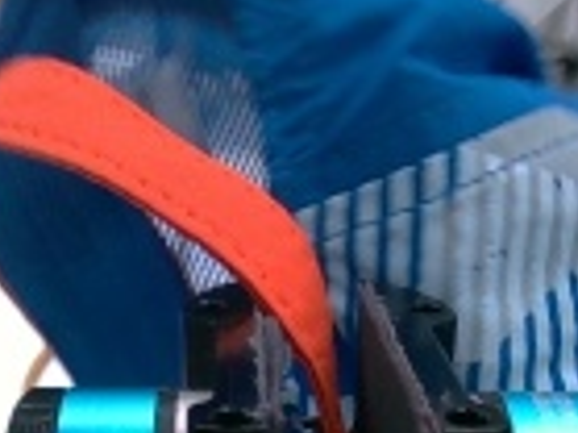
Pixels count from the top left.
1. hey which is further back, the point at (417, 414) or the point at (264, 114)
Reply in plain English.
Ranking the point at (417, 414) and the point at (264, 114) by depth, the farther comes out as the point at (264, 114).
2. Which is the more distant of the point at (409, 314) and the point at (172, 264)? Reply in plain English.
Checking the point at (409, 314) against the point at (172, 264), the farther from the camera turns out to be the point at (172, 264).
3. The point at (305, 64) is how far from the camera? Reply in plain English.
The point at (305, 64) appears at a camera distance of 13.9 cm.
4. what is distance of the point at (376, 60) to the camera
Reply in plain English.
The image puts the point at (376, 60) at a depth of 14.1 cm.
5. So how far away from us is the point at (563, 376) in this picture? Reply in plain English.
In this image, the depth of the point at (563, 376) is roughly 13.9 cm.
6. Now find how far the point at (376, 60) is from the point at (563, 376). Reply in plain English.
The 3D distance between the point at (563, 376) and the point at (376, 60) comes to 5.6 cm.
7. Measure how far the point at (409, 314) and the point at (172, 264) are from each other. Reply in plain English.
The direct distance between the point at (409, 314) and the point at (172, 264) works out to 4.2 cm.
